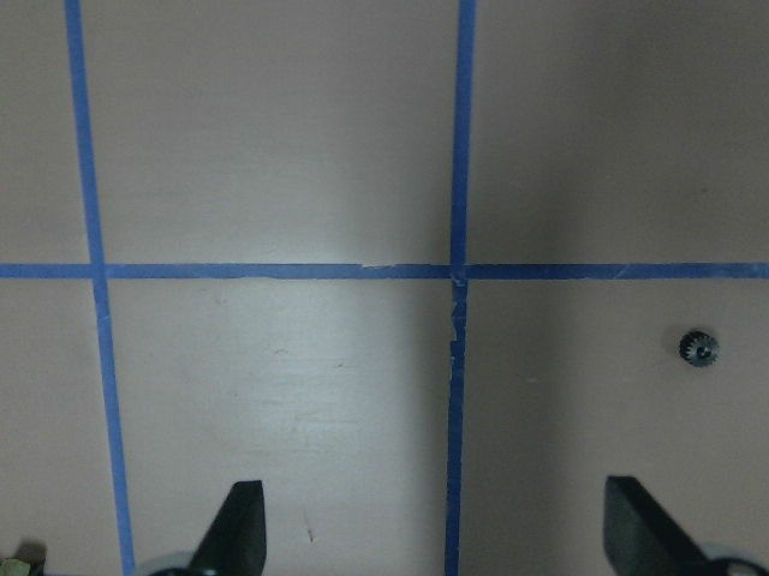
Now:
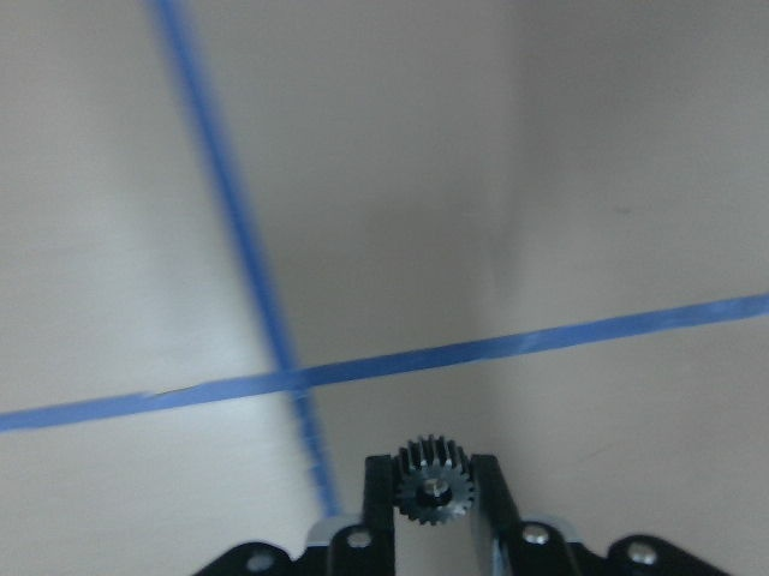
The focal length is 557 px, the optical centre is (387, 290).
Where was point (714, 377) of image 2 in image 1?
out of view
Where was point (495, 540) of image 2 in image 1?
on the gripper
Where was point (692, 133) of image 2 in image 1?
out of view
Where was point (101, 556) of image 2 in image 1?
[379, 361]
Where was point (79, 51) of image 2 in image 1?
[489, 57]
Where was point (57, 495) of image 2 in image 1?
[370, 312]
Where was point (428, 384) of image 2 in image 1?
[616, 289]
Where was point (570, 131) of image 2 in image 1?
[736, 153]
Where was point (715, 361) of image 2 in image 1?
out of view
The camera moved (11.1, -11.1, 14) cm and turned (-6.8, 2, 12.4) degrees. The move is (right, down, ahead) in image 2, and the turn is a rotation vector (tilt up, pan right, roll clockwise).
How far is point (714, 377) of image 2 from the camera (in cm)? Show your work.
Same point in image 1: out of view, so can't triangulate
Depth by eye: about 22.6 cm
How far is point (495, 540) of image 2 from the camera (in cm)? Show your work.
Same point in image 1: it moves with the camera, so can't triangulate
Depth by eye: about 11.0 cm
